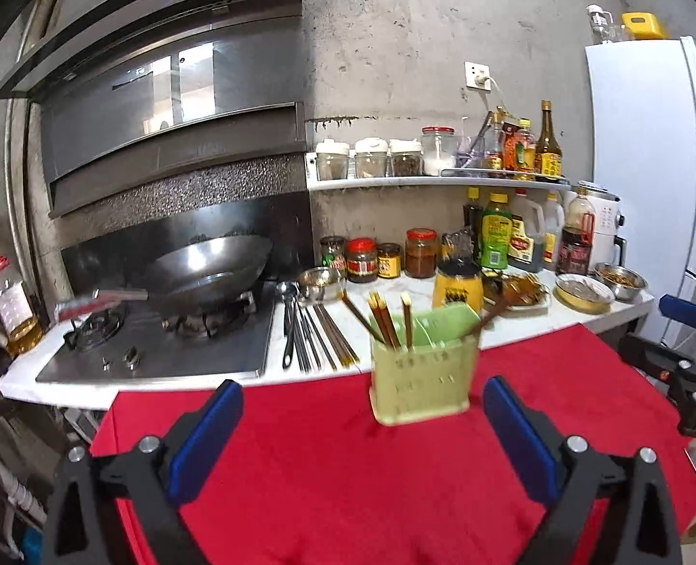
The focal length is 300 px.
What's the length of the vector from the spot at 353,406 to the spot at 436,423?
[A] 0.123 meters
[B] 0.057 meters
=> A
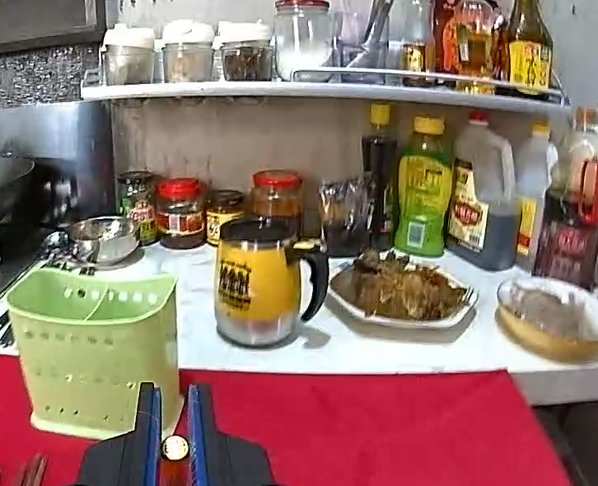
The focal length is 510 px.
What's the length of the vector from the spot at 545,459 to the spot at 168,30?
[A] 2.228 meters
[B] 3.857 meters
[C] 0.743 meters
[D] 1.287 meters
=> C
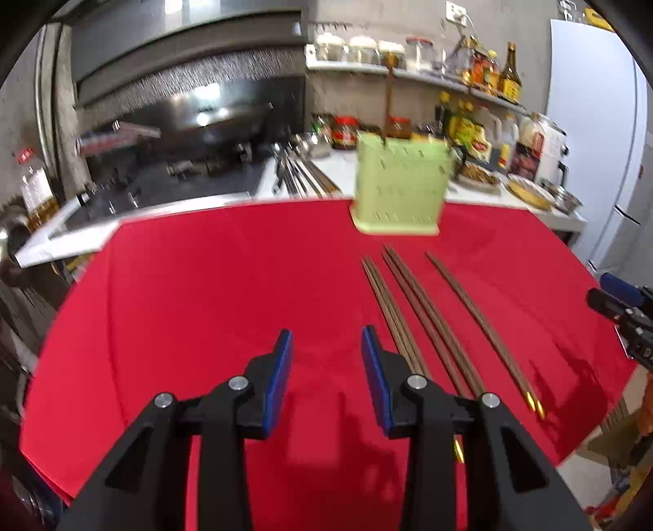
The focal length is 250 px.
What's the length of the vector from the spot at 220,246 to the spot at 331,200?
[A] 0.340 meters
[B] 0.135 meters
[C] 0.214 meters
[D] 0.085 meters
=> C
